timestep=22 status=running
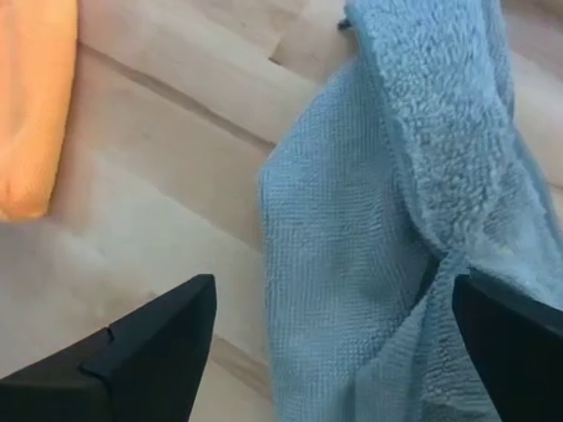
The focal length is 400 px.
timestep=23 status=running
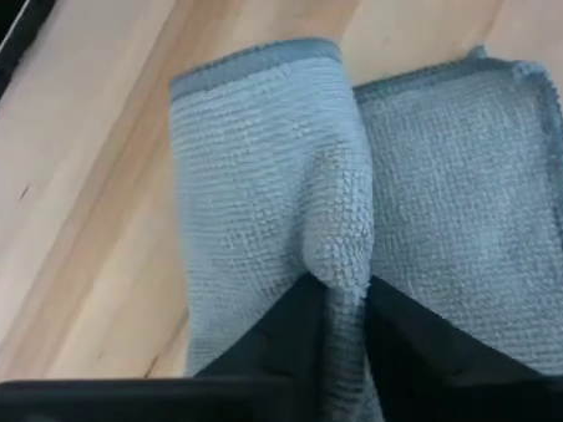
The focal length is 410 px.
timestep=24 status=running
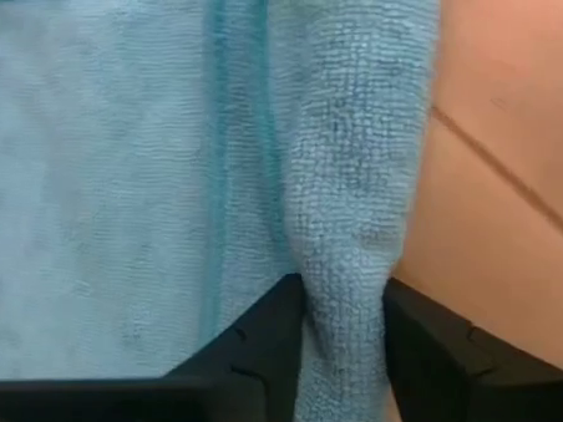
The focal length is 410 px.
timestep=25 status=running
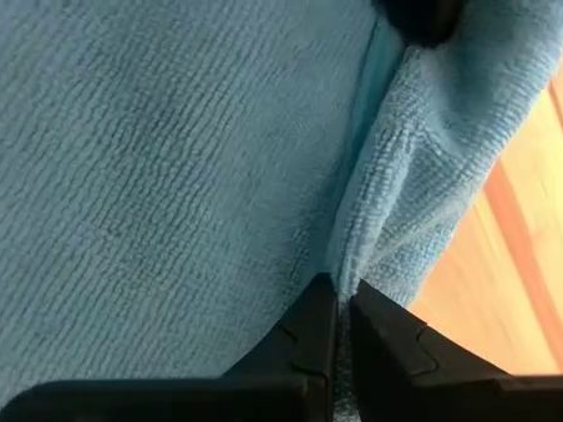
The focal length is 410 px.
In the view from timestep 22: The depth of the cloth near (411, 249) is fifteen centimetres.
